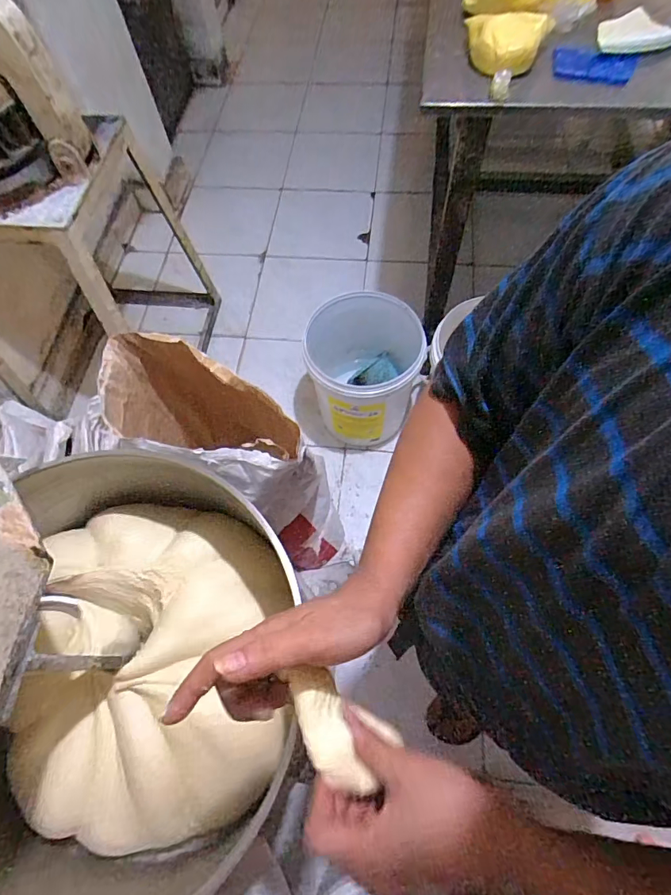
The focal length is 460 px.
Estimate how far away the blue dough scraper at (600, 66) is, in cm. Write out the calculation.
Opposite edges: (552, 62), (634, 72)
Real size ≈ 13.1 cm
Apparent size = √((634 − 552)² + (72 − 62)²) = 83 px
Distance from the camera = focal length × real size ÷ apparent size = 460 × 13.1 ÷ 83 = 72.6 cm
